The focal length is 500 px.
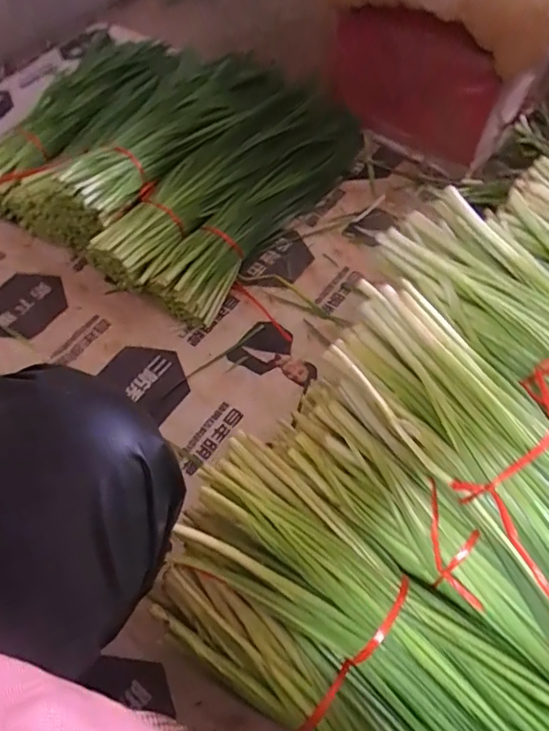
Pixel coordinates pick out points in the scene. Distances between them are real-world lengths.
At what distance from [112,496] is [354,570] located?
17.7 cm

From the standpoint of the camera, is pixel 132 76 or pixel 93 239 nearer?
pixel 93 239

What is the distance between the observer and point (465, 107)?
2.534 ft

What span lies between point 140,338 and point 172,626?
43.4cm

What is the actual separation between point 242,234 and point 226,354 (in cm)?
19.3

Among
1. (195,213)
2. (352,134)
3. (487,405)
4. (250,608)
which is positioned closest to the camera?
(487,405)

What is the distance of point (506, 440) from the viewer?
327mm

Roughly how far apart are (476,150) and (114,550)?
807 millimetres

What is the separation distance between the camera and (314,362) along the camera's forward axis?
2.225 ft

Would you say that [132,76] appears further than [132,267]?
Yes

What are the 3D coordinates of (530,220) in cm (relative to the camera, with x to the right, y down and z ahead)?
(21.3, -12.1, 41.8)

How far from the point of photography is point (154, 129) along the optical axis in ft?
2.445

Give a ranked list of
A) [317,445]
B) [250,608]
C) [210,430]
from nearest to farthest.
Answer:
[250,608], [317,445], [210,430]

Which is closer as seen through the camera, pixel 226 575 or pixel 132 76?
pixel 226 575

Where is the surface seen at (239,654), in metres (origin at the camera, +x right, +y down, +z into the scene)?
(-0.026, 0.214, 0.373)

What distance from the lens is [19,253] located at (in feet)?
2.688

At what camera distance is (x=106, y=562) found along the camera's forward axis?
11.33 inches

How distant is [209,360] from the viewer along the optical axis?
69.7 cm

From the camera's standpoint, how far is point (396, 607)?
34.1cm

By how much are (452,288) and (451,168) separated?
57.2 cm

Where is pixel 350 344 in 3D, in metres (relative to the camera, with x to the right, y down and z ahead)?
(0.054, -0.015, 0.360)

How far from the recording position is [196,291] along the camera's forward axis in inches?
26.91

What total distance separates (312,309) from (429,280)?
34.7 centimetres
